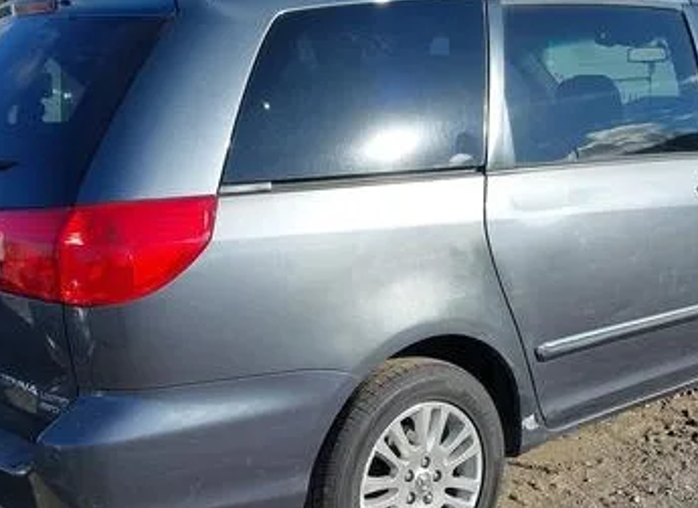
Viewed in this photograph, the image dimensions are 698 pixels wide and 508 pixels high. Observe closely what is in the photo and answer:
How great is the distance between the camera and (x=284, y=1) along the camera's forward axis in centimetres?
293

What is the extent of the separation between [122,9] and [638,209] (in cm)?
179

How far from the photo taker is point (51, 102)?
9.59 ft

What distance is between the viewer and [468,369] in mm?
3346

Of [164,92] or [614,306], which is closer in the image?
[164,92]

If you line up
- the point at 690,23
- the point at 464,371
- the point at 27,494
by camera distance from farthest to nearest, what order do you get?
1. the point at 690,23
2. the point at 464,371
3. the point at 27,494

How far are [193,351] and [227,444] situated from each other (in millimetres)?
265

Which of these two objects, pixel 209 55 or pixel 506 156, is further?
pixel 506 156

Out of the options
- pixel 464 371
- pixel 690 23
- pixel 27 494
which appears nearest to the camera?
pixel 27 494

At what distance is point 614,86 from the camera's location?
3.75m

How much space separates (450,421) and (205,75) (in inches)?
48.9

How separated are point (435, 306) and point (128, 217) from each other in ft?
2.98

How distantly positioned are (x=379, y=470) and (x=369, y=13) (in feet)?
4.29

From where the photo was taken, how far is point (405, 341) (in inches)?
117

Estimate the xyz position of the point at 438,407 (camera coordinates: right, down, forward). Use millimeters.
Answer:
(262, 451, 3142)

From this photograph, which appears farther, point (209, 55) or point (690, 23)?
point (690, 23)

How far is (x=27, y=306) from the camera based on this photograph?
2.69 m

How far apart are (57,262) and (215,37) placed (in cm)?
70

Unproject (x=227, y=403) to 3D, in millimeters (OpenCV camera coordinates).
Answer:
(-302, 374, 2697)

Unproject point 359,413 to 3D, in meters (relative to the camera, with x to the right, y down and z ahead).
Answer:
(0.03, 0.44, 2.92)

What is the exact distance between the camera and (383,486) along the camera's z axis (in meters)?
3.08

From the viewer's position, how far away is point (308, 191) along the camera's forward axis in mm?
2825

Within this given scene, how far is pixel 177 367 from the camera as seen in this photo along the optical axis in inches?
103
